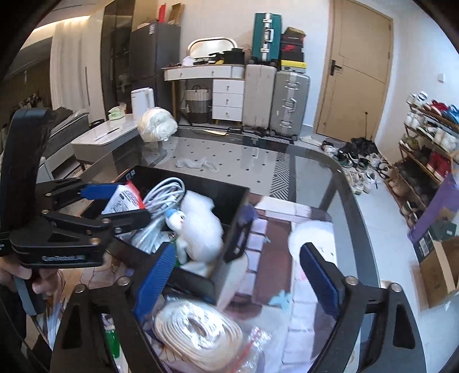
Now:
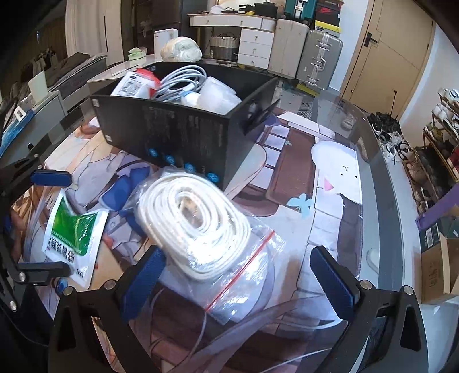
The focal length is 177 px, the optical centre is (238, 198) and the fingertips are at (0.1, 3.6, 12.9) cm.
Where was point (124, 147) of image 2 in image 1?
[123, 260]
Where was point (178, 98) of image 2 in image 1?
[162, 215]
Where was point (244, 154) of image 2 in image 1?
[229, 268]
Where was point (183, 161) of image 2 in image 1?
[180, 287]
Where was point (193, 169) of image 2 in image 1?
[190, 293]
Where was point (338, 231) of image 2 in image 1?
[314, 314]
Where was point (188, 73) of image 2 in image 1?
[169, 188]
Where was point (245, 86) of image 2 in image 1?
[221, 196]
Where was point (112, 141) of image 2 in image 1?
[111, 252]
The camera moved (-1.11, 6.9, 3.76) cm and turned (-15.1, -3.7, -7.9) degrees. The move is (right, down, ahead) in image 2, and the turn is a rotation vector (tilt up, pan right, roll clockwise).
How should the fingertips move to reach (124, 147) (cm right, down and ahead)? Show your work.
Match in image 1: (123, 260)
Lens distortion: too large to triangulate
Estimated depth ≈ 16.3 cm
Right of the camera ≈ -12.9 cm
Down from the camera ≈ -5.8 cm
From the fingertips = (right, down, depth) - fingertips = (-12.9, -5.8, 16.3) - (0.1, 3.6, 12.9) = (-13.0, -9.4, 3.4) cm
Between the fingers? no
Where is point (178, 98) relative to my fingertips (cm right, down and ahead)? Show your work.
Match in image 1: (162, 215)
Lens distortion: too large to triangulate
Estimated depth ≈ 17.3 cm
Right of the camera ≈ -7.0 cm
Down from the camera ≈ -11.7 cm
From the fingertips = (right, down, depth) - fingertips = (-7.0, -11.7, 17.3) - (0.1, 3.6, 12.9) = (-7.1, -15.3, 4.4) cm
Between the fingers? no
